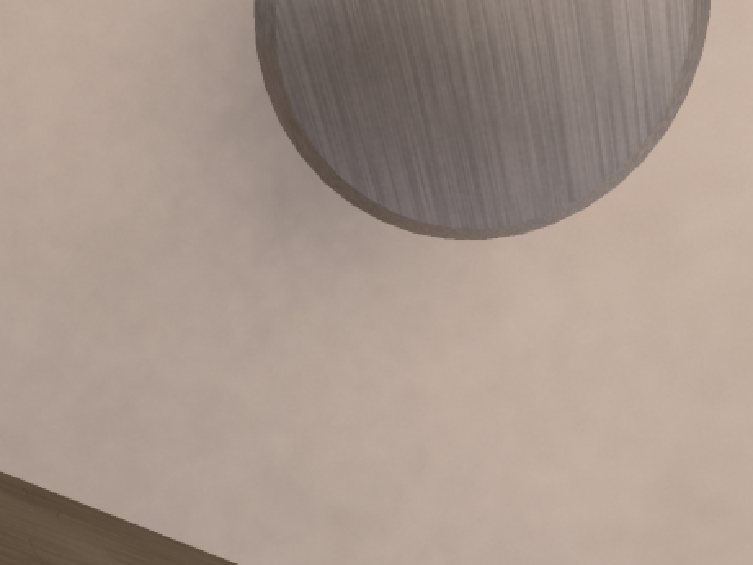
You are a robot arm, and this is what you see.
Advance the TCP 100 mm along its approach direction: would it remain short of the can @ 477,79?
No

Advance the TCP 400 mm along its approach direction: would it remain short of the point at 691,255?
No

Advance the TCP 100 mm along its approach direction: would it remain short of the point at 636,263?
Yes

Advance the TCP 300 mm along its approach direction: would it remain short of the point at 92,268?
No

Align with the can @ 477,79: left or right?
Right

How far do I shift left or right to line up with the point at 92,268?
86 mm to the left

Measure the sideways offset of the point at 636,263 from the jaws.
91 mm to the right

